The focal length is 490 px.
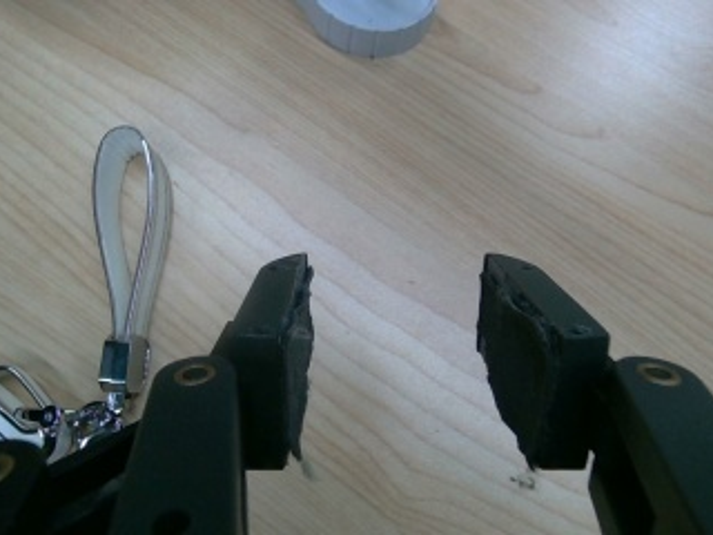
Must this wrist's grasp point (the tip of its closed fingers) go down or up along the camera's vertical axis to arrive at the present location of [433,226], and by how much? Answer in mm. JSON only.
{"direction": "up", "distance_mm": 22}

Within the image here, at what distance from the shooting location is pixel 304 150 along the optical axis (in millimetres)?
191

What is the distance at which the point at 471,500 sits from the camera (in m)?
0.16

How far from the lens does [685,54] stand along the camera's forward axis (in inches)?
8.89

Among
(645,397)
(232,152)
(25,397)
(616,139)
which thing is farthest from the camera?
(616,139)

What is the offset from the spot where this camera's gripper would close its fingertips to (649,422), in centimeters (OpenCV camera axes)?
(2.7, 1.3, -5.3)

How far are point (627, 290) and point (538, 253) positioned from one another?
3.8 centimetres

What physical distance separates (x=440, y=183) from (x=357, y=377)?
83 millimetres

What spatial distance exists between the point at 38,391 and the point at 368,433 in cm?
10.8

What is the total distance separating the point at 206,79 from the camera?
195mm

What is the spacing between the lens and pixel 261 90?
19.6 centimetres

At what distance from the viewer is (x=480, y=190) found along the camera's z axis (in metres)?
0.20

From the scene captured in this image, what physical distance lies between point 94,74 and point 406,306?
0.15 meters

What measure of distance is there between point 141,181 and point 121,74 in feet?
0.16

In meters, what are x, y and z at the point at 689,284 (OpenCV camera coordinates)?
(0.135, 0.007, 0.194)

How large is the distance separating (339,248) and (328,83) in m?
0.07

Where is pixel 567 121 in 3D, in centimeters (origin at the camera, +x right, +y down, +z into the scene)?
(9.1, -6.3, 20.8)

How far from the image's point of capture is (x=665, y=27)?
0.23 meters

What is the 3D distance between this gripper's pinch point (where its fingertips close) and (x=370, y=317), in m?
0.07

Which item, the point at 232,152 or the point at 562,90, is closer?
the point at 232,152

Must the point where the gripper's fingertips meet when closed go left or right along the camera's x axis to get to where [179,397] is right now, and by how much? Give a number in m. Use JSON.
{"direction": "left", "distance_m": 0.033}

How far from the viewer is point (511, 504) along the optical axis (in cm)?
16.4

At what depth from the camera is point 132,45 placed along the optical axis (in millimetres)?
196

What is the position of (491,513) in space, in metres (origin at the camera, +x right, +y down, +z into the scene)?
(0.046, 0.083, 0.163)

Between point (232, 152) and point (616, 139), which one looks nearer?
point (232, 152)

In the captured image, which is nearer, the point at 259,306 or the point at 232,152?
the point at 259,306

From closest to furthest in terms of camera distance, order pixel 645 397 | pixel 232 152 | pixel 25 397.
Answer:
pixel 645 397 → pixel 25 397 → pixel 232 152
